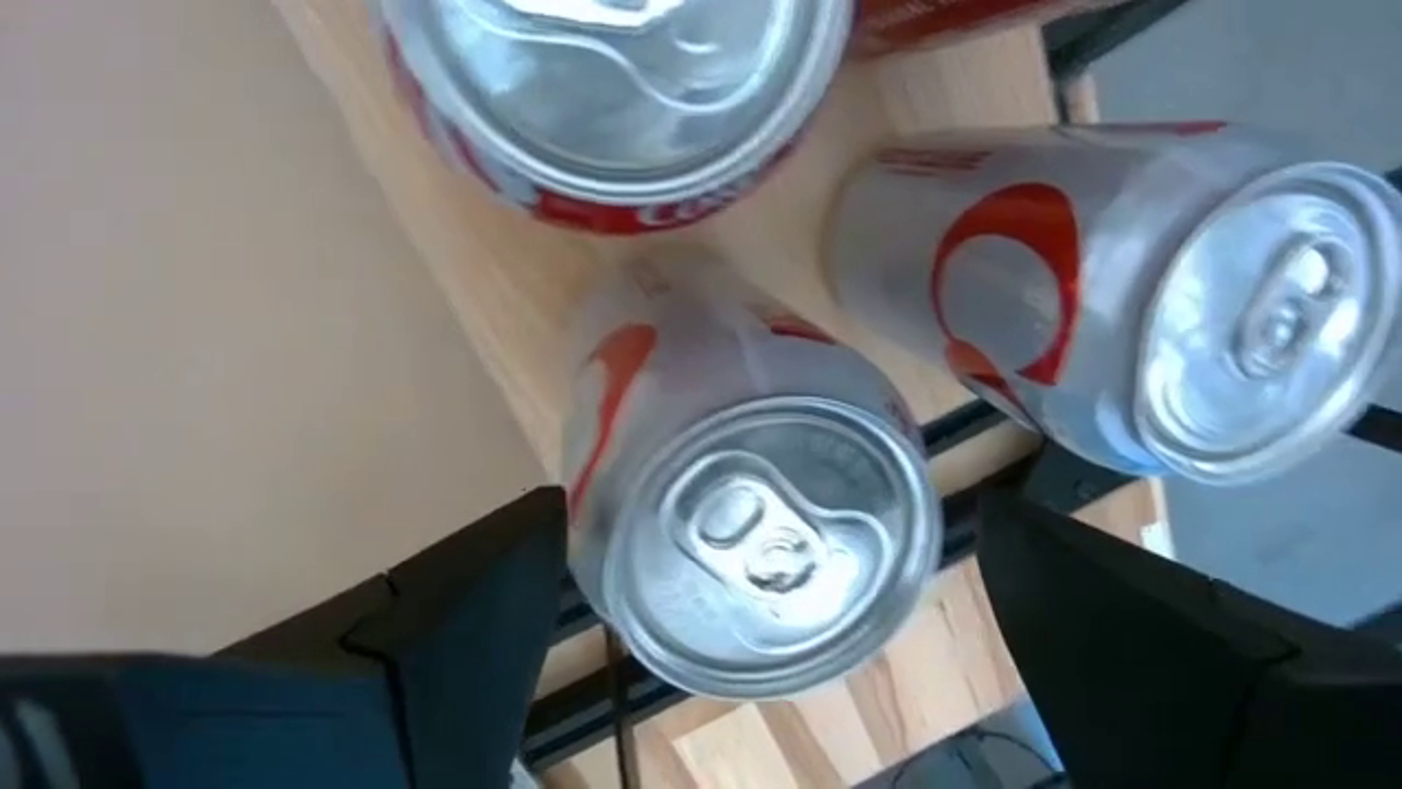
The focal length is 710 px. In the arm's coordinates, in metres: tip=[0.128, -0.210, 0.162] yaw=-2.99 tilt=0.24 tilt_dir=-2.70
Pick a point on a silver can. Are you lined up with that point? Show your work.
Silver can: pixel (754, 527)
Spot straight below the gripper: (773, 512)
Error right in the picture ~ -0.003 m
Error up in the picture ~ -0.003 m
Picture right, in the arm's axes = (cos(yaw), sin(yaw)) = (cos(-2.99), sin(-2.99)) = (-0.989, -0.151)
Picture up, in the arm's axes = (-sin(yaw), cos(yaw)) = (0.151, -0.989)
Move = error right * picture right + error up * picture up = -0.003 * (-0.989, -0.151) + (-0.003) * (0.151, -0.989) = (0.003, 0.003) m
New position = tip + move = (0.128, -0.210) + (0.003, 0.003) = (0.131, -0.207) m
Distance to move = sqrt(0.003**2 + 0.003**2) = 0.004 m
Lined up (within 0.02 m)? 0.004 < 0.02, so yes
